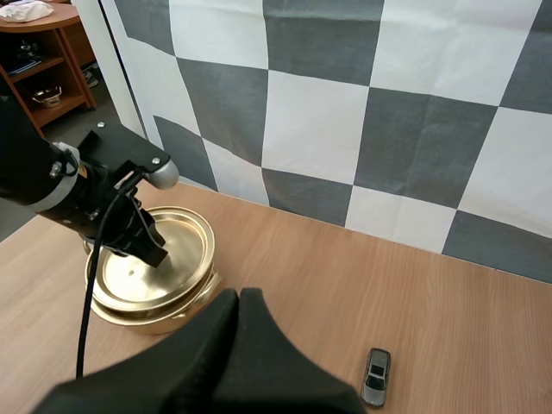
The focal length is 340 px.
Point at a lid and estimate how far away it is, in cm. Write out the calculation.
Pixel: (129, 285)
Edge pixels: (103, 305), (205, 220)
Apparent span = √((205 − 103)² + (305 − 220)²) = 133 px
Actual span ≈ 16.8 cm
Distance = focal length × actual span ÷ apparent span = 340 × 16.8 ÷ 133 = 42.9 cm
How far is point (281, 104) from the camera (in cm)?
51.9
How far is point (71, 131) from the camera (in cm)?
226.8
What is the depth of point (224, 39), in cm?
49.6
